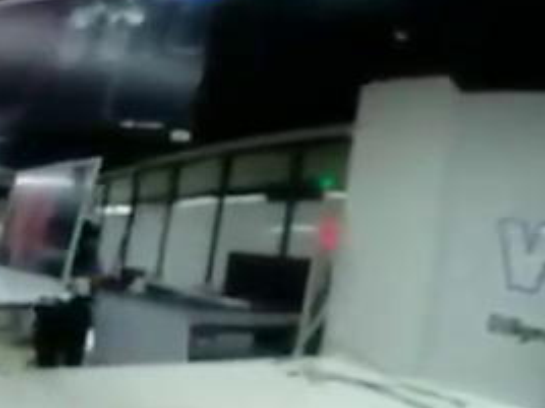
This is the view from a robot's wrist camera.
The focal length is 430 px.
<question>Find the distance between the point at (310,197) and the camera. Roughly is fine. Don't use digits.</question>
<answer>four hundred thirteen centimetres</answer>
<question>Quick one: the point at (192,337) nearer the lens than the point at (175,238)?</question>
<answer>yes</answer>
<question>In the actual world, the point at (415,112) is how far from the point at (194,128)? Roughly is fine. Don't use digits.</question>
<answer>two hundred fifty-three centimetres</answer>
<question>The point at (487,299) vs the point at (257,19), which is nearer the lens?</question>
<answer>the point at (487,299)</answer>
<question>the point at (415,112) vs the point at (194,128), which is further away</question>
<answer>the point at (415,112)</answer>
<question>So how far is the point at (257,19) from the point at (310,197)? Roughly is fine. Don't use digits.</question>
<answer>one hundred eighty centimetres</answer>
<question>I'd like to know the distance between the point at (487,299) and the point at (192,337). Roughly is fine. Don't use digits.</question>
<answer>one hundred eighty-four centimetres</answer>
